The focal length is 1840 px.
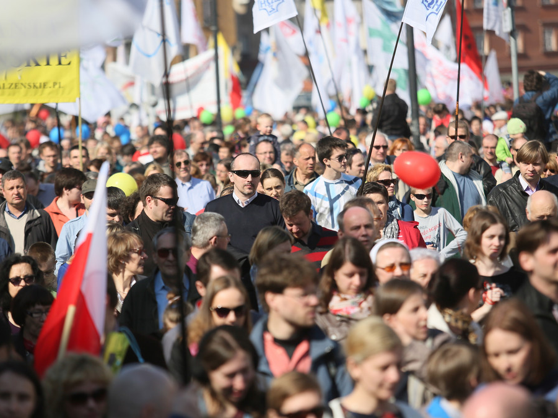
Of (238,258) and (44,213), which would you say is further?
(44,213)

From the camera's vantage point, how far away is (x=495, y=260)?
10890mm

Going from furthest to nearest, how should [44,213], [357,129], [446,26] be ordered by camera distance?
[446,26] → [357,129] → [44,213]

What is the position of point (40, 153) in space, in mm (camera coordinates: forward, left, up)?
(27541, 3581, 832)

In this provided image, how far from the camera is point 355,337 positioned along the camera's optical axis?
7.53 meters

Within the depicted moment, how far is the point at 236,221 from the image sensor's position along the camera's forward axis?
1498 cm

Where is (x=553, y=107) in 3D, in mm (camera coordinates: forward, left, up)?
(25089, -3750, 1381)

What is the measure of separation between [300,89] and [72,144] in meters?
10.5

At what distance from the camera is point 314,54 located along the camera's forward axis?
142 ft

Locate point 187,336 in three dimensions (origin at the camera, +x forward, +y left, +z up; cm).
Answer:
(884, 44, -62)

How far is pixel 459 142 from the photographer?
1782 cm

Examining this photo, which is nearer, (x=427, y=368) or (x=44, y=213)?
(x=427, y=368)

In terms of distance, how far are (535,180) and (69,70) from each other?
4800mm

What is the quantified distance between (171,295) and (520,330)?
3846mm

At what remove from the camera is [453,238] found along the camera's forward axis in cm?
1533

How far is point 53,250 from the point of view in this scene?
595 inches

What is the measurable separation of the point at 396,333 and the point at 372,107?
96.2 feet

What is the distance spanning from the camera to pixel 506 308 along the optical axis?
297 inches

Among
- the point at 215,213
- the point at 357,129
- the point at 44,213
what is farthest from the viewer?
the point at 357,129

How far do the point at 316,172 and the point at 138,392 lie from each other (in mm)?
13755

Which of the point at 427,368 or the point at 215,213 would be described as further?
the point at 215,213

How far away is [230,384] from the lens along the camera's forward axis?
7471mm

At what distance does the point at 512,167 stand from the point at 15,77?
7.19m
